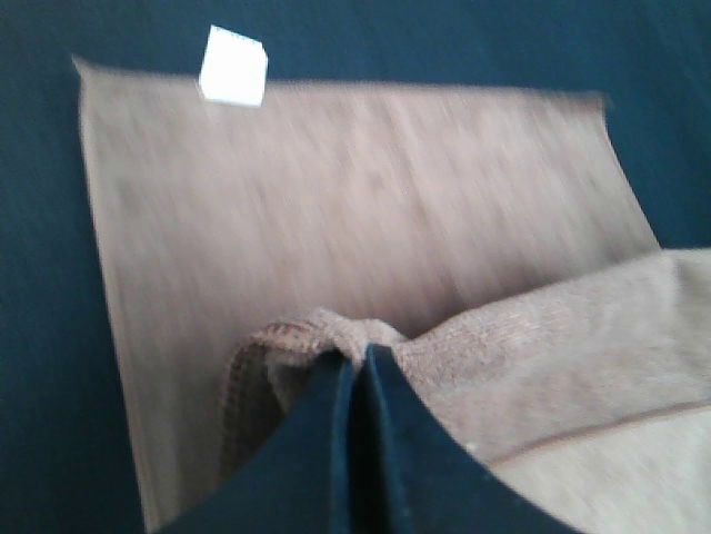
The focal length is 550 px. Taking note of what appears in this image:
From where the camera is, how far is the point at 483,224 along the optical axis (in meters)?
0.306

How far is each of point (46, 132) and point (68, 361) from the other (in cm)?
9.4

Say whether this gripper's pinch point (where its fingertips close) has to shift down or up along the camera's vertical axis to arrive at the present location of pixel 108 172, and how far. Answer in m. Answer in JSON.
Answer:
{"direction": "up", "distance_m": 0.061}

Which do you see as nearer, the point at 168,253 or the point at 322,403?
the point at 322,403

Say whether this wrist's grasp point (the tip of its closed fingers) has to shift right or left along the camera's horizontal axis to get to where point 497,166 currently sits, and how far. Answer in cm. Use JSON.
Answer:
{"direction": "right", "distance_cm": 8.6}

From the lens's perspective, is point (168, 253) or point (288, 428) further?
point (168, 253)

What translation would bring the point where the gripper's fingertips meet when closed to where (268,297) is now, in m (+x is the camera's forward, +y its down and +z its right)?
(0.115, -0.008, -0.037)

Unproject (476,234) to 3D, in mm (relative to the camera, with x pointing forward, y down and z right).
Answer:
(301, -5, 67)

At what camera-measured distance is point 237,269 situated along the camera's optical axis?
0.773 feet

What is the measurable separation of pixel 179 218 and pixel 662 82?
0.404 metres

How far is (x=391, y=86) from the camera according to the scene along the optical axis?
321 millimetres

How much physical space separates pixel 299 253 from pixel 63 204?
9.7 centimetres

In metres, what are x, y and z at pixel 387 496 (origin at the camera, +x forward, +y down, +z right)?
(0.067, 0.031, 0.004)

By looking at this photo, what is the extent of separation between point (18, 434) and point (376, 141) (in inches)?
8.11

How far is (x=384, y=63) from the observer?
1.068 ft

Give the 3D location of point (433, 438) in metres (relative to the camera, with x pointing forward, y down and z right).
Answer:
(0.081, 0.029, 0.012)

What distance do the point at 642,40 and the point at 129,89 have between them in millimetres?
412

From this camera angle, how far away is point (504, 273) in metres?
0.297

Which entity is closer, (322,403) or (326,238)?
(322,403)

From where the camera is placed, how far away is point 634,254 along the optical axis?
0.347 m

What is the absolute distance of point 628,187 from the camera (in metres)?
0.371

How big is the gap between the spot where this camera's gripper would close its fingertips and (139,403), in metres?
0.112

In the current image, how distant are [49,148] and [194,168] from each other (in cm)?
5.7

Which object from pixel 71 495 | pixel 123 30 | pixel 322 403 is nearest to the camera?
pixel 322 403

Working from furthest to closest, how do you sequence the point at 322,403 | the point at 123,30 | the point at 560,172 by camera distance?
the point at 560,172, the point at 123,30, the point at 322,403

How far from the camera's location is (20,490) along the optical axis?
176 mm

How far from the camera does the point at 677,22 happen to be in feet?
1.631
